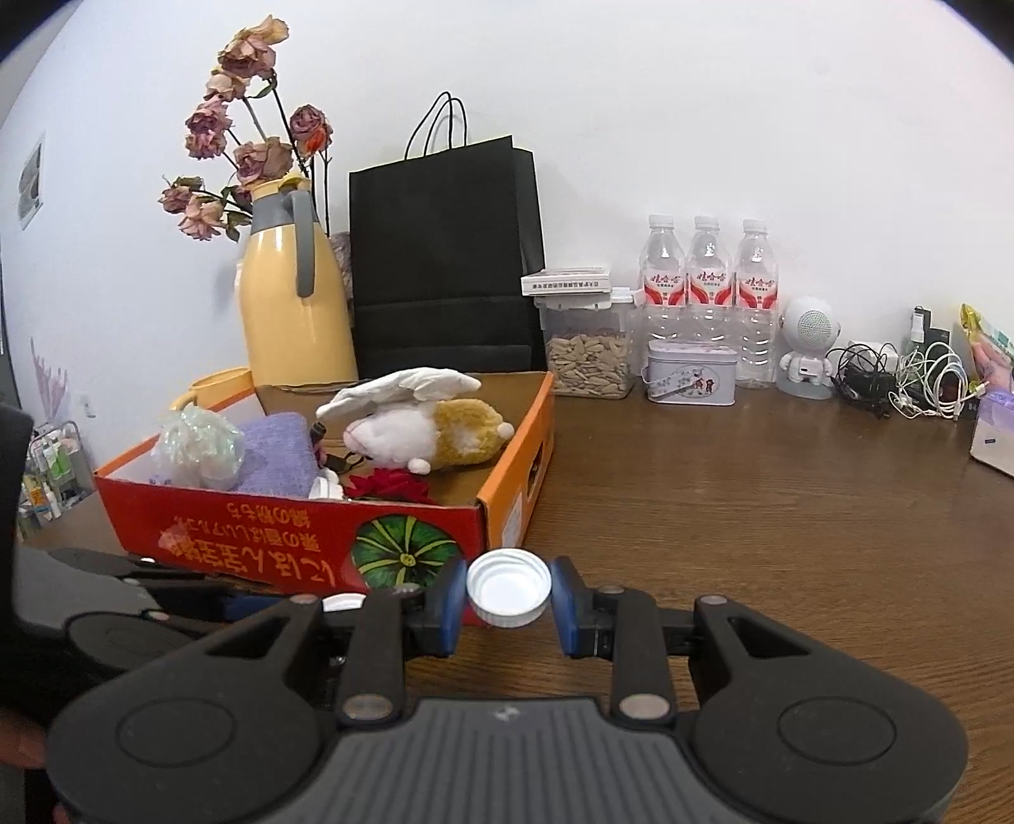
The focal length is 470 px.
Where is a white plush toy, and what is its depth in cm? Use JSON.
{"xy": [413, 424], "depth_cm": 29.9}
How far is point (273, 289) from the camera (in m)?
0.476
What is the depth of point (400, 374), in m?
0.284
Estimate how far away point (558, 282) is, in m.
0.485
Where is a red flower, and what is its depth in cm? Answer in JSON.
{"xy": [385, 485], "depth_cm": 28.8}
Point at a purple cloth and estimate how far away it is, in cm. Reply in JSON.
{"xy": [279, 464], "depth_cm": 31.6}
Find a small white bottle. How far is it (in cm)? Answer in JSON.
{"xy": [755, 267], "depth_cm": 50.6}
